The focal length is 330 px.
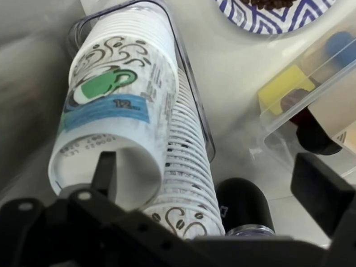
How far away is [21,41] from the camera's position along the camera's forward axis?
25.5 centimetres

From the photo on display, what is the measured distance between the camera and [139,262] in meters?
0.08

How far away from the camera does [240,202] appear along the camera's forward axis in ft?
1.72

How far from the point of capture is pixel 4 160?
8.26 inches

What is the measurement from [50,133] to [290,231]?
1.612ft

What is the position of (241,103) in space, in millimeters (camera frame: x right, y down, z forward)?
(90, -44, 489)

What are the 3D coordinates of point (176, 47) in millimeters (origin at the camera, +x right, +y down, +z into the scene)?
(-2, -86, 330)

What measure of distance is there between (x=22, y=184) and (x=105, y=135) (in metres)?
0.10

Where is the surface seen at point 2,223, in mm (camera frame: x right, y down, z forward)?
(-53, 27, 94)

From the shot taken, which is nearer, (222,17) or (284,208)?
(222,17)

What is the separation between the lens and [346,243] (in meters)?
0.09

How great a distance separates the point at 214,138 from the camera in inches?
20.74

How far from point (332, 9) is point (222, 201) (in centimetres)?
30.8

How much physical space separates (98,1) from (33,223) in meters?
0.35

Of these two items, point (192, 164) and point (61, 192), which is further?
point (192, 164)

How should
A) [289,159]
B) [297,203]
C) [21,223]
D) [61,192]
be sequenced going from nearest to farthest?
[21,223] → [61,192] → [289,159] → [297,203]

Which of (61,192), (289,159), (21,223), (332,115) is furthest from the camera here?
(289,159)

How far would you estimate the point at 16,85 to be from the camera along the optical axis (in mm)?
237

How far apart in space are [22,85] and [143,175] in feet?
0.46

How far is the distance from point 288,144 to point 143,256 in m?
0.41

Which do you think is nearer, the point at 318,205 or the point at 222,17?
the point at 318,205

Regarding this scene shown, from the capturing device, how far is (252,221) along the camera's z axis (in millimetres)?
493

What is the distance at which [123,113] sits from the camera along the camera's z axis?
168mm
